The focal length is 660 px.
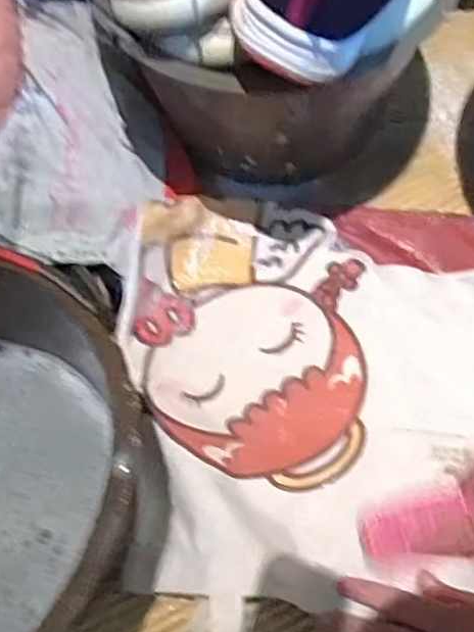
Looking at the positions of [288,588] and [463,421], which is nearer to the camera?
[288,588]

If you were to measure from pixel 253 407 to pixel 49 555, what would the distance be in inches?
7.42

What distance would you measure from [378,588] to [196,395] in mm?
197

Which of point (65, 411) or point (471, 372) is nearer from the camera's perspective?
point (65, 411)

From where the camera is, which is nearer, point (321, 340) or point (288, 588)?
point (288, 588)

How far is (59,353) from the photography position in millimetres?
451

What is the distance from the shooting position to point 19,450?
1.430ft

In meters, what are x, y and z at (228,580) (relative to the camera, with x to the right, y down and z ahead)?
(-0.006, 0.176, 0.427)

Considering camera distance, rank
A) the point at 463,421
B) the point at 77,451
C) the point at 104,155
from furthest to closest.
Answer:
the point at 104,155
the point at 463,421
the point at 77,451

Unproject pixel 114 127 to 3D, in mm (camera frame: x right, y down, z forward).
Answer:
(-99, -153, 556)

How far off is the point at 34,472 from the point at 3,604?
8.1 cm

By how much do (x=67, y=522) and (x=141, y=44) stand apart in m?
0.307

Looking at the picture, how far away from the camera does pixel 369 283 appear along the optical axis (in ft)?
1.805

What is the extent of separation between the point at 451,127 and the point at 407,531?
14.49 inches

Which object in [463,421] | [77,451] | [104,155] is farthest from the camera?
[104,155]

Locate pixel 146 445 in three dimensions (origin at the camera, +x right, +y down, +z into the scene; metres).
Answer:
(-0.067, 0.097, 0.487)

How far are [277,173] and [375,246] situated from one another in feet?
0.341

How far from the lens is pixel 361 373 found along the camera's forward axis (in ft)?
1.715

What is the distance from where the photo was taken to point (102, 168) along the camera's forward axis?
54.9 centimetres

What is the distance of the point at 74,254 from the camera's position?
539 mm

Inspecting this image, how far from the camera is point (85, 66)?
552 mm

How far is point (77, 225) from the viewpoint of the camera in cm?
54.9

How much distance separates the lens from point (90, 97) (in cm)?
55.1
